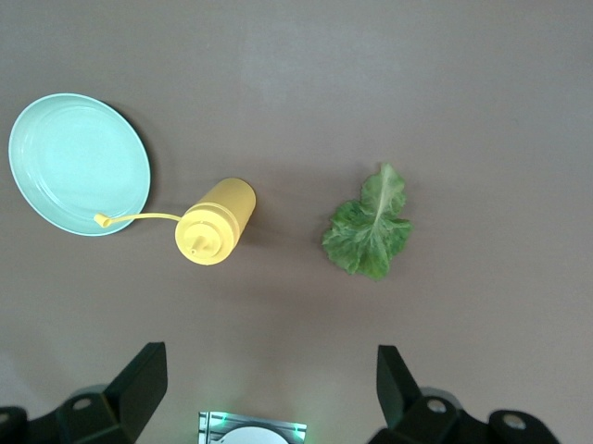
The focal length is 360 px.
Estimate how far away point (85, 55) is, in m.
0.473
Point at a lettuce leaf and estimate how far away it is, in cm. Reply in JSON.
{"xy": [367, 235], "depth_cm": 51.3}
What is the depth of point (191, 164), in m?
0.511
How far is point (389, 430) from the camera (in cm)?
8.8
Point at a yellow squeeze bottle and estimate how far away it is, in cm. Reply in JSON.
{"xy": [210, 227], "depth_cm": 35.6}
